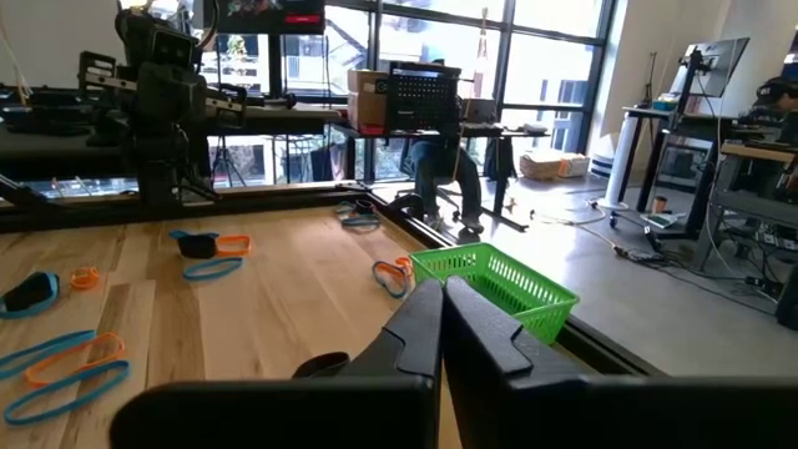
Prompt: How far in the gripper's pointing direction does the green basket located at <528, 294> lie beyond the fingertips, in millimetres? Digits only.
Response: 286

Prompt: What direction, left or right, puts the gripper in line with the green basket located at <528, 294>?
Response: right

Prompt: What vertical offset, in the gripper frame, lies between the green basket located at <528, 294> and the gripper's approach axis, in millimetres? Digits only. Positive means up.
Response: -169

